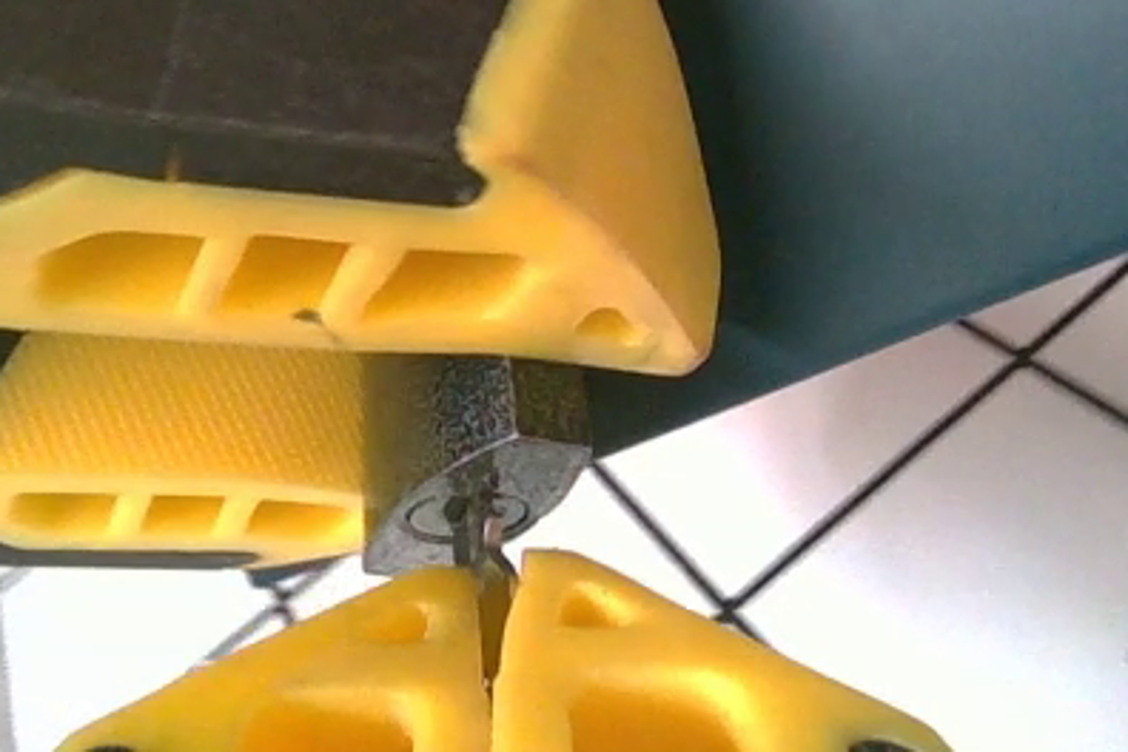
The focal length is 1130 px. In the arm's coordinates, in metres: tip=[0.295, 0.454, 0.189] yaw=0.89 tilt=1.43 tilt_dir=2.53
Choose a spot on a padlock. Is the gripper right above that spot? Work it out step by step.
Padlock: at (465, 454)
Going straight down, the gripper lands at: (482, 626)
Gap right in the picture ≈ 0.003 m
Gap up in the picture ≈ 0.010 m
Picture right, in the arm's axes = (cos(yaw), sin(yaw)) = (cos(0.89), sin(0.89)) = (0.629, 0.777)
Picture up, in the arm's axes = (-sin(yaw), cos(yaw)) = (-0.777, 0.629)
Move = gap right · picture right + gap up · picture up = 0.003 · (0.629, 0.777) + 0.010 · (-0.777, 0.629) = (-0.006, 0.009) m
Target = tip + move = (0.295, 0.454) + (-0.006, 0.009) = (0.289, 0.463) m
Distance to move = √((-0.006)² + 0.009²) = 0.011 m
Lined up (within 0.02 m)? 0.011 < 0.02, so yes
